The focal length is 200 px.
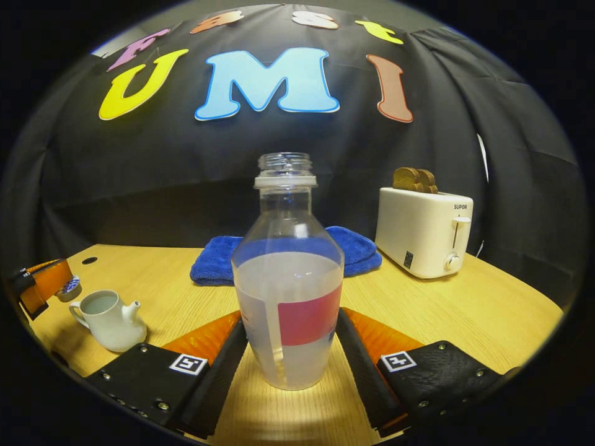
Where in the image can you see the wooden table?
(480,310)

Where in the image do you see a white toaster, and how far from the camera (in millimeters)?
(424, 238), 271 millimeters

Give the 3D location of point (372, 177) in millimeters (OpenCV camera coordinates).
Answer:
(197, -135, 474)

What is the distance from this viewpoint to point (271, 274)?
0.08m

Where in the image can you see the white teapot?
[106,319]

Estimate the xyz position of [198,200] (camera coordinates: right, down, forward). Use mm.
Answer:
(-236, -63, 422)

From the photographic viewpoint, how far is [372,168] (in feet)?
1.54

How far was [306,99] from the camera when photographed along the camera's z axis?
0.40m

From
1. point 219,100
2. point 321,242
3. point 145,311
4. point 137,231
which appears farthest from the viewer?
point 137,231

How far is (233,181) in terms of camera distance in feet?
1.39

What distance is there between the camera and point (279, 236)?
91 millimetres

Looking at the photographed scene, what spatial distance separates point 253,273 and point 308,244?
0.03 metres

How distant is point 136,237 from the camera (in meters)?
0.43

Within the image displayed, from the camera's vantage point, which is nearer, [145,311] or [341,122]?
[145,311]

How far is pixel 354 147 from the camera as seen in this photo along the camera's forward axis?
44.6cm

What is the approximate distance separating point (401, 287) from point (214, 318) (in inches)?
11.38

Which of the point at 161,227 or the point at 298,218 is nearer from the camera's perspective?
the point at 298,218

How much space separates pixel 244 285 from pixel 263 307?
0.051 ft

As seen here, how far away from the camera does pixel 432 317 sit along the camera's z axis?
188 mm

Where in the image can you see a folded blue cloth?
(214, 264)

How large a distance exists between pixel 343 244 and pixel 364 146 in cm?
29.1
